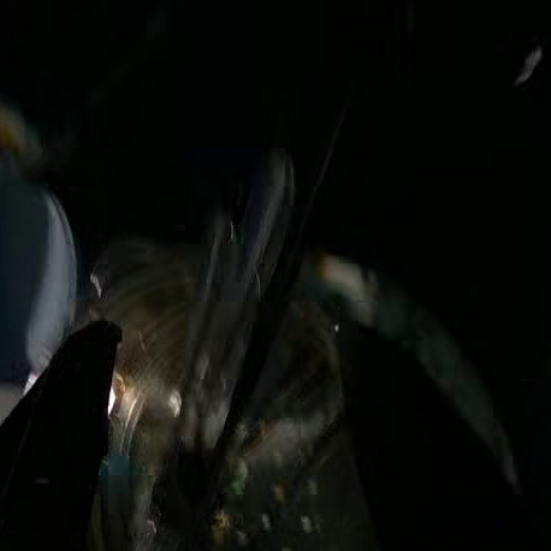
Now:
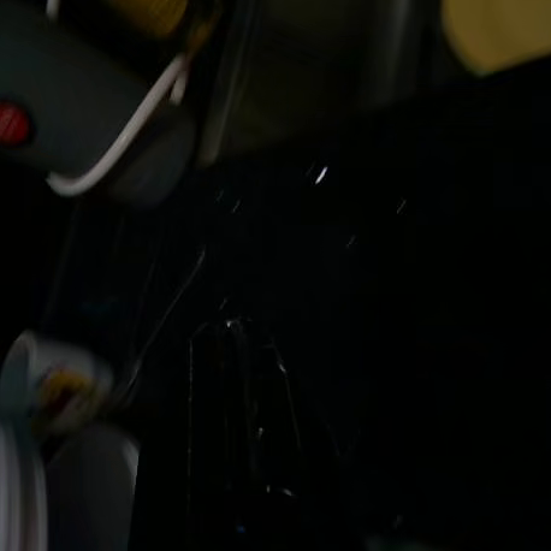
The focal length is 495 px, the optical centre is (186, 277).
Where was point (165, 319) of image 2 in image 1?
[110, 85]
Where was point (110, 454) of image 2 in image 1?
[32, 205]
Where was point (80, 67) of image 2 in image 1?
out of view
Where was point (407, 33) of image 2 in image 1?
out of view
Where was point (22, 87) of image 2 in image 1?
out of view
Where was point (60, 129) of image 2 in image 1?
out of view
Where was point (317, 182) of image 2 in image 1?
out of view
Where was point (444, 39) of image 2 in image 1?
out of view
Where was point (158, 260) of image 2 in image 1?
[113, 27]
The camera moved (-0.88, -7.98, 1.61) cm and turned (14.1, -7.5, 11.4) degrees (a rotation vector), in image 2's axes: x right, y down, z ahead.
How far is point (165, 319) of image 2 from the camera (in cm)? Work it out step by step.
Same point in image 1: (110, 85)
Lens distortion: small
Without the rotation = (110, 85) rotated by (-14.1, 7.5, -11.4) degrees = (156, 227)
Shift in y = 227 - 319 = -92 px
Pixels from centre = 227 - 277 = -50 px
Depth = (focal length * move down - pixels from centre * move ahead) / shift = (495 * (-7.98) - (-50) * 1.61) / (-92) = (-3950.1 - (-80.5)) / (-92) = -3869.6 / (-92) = 42.1 cm
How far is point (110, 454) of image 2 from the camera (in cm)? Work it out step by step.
Same point in image 1: (32, 205)
Lens distortion: small
Without the rotation = (32, 205) rotated by (-14.1, 7.5, -11.4) degrees = (102, 352)
Shift in y = 352 - 454 = -102 px
Pixels from centre = 352 - 277 = 75 px
Depth = (focal length * move down - pixels from centre * move ahead) / shift = (495 * (-7.98) - 75 * 1.61) / (-102) = (-3950.1 - 120.75) / (-102) = -4070.85 / (-102) = 39.9 cm
